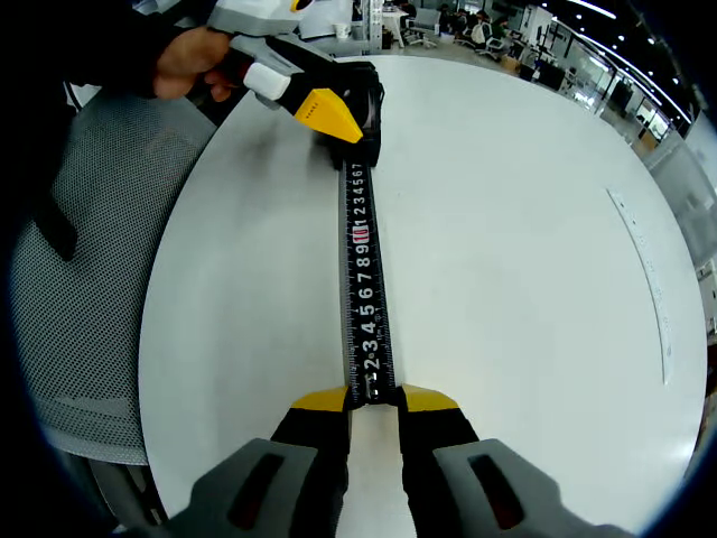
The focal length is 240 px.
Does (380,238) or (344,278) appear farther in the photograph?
(380,238)

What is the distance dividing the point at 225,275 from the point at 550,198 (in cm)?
31.0

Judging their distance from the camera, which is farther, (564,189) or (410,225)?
(564,189)

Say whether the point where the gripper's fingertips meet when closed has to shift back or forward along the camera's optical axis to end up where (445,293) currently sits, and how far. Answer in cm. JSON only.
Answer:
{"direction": "forward", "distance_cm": 2.3}

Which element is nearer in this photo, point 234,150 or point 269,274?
point 269,274

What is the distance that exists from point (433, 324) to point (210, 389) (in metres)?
0.157

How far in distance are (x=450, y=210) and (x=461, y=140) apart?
0.109 m

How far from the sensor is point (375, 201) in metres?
0.179

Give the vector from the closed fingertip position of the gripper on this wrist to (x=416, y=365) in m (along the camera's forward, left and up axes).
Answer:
(0.005, -0.025, 0.008)

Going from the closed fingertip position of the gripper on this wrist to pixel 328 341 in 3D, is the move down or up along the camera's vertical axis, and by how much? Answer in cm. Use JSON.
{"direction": "up", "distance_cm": 2.2}

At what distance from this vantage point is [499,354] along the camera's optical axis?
0.429 ft

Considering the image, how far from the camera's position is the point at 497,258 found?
158 millimetres

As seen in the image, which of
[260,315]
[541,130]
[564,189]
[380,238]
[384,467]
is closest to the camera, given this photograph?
[384,467]

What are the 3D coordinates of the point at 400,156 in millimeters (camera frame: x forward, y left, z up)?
(202, -31, 111)

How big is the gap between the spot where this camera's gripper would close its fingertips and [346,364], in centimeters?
1.9

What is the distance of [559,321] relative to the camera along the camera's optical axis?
0.136 metres

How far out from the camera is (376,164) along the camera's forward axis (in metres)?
0.197

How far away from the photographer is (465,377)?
12.7 centimetres

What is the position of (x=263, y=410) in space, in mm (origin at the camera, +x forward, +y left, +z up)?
(120, 64, -84)

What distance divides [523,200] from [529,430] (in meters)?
0.196

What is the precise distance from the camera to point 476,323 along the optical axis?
0.459ft

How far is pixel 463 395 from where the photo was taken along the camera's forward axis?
0.122 meters

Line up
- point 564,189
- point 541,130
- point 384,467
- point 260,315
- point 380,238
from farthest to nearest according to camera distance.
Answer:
point 541,130 → point 564,189 → point 380,238 → point 260,315 → point 384,467

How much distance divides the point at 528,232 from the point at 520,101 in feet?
1.174

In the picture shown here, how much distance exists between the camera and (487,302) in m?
0.145

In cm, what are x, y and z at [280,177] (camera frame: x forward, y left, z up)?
(19.5, 7.9, 8.9)

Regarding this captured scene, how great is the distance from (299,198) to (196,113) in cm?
27.1
